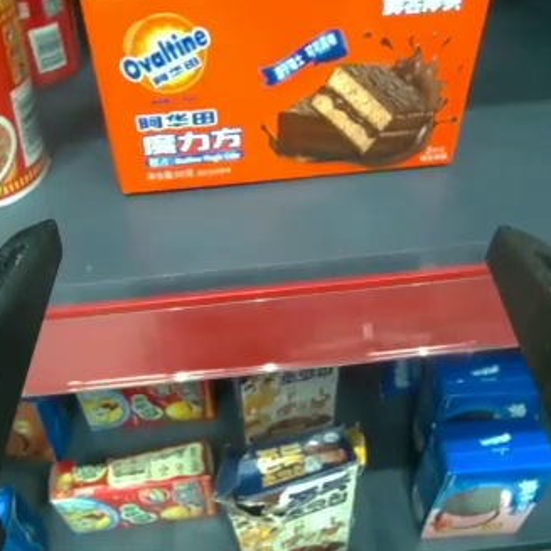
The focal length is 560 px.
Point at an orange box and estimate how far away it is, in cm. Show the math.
Location: (285, 69)
Edges: (98, 81), (478, 50)
Size in the image = sqrt((478 - 98)^2 + (81 - 50)^2) = 381 px
Physical size ≈ 17.2 cm
Distance = focal length * physical size / size in the image = 560 * 17.2 / 381 = 25.3 cm
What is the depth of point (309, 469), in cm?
45.7
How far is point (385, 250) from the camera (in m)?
0.248
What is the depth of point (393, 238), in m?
0.253
